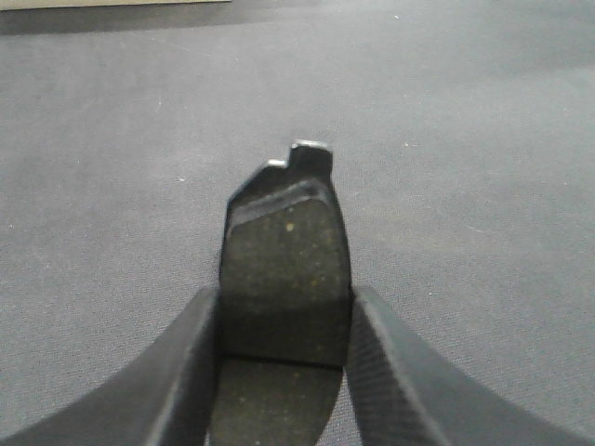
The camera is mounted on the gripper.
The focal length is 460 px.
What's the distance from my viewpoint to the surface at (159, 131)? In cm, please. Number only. 58.7
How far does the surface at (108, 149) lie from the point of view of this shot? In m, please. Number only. 0.559
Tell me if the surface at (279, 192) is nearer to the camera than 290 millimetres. yes
